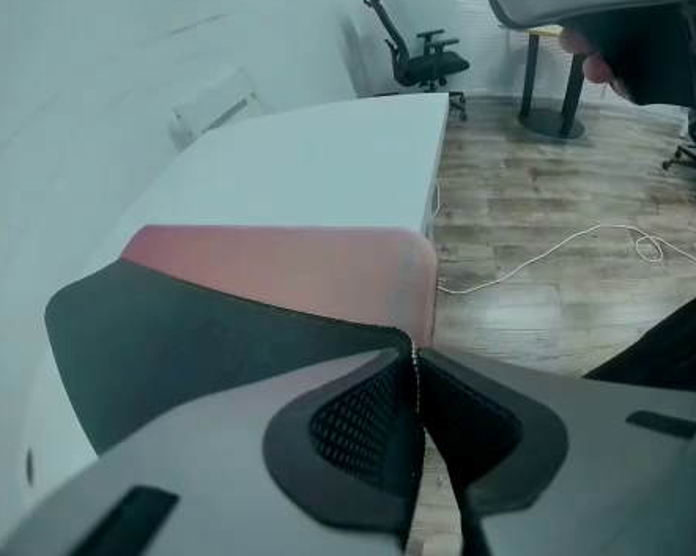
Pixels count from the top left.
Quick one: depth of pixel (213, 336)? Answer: Pixel (213, 336) lies at roughly 16.9 cm from the camera.
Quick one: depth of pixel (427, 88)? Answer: Pixel (427, 88) lies at roughly 154.0 cm from the camera.
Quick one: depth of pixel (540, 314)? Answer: Pixel (540, 314) lies at roughly 69.0 cm from the camera.
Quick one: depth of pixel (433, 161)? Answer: Pixel (433, 161) lies at roughly 19.2 cm from the camera.
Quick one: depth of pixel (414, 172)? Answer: Pixel (414, 172) lies at roughly 19.2 cm from the camera.
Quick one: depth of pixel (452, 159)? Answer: Pixel (452, 159) lies at roughly 121.0 cm from the camera.
